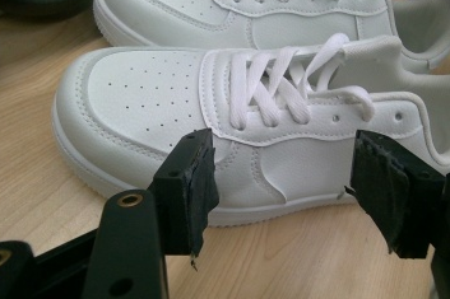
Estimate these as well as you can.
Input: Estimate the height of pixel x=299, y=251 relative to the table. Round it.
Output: Its height is 0 cm.
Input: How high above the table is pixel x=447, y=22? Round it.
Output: It's 10 cm up.
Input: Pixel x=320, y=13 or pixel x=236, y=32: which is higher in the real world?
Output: It's pixel x=320, y=13.
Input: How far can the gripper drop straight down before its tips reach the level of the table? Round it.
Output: The tips are 9 cm up.
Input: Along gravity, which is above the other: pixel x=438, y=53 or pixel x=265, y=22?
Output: Pixel x=438, y=53 is higher.
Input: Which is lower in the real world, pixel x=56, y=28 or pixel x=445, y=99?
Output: Pixel x=56, y=28 is lower.
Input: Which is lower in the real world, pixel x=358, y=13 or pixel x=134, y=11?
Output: Pixel x=134, y=11 is lower.
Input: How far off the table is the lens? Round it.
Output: It's 18 cm up.
